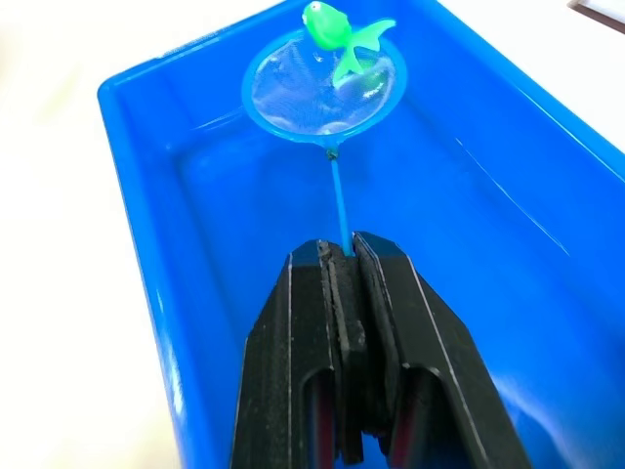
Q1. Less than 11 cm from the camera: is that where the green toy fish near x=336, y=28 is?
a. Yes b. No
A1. b. No

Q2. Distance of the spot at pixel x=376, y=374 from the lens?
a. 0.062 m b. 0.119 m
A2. a. 0.062 m

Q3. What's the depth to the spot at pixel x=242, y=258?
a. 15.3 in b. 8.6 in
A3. b. 8.6 in

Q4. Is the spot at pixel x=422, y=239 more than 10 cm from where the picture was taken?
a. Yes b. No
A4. a. Yes

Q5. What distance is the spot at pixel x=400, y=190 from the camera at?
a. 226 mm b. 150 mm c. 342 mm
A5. a. 226 mm

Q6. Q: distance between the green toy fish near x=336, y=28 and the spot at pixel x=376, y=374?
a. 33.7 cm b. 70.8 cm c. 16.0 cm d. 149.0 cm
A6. c. 16.0 cm

